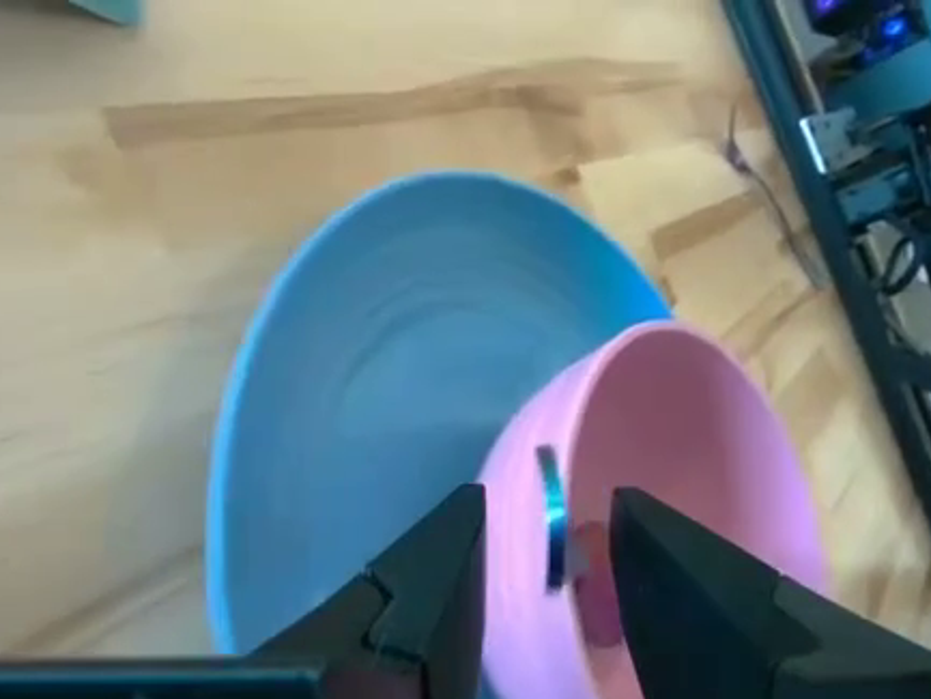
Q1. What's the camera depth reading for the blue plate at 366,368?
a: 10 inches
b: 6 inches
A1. a

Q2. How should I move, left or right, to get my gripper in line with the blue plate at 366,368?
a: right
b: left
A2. b

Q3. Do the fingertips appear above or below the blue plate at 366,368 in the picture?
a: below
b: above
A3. a

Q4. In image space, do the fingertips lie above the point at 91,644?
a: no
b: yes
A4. b

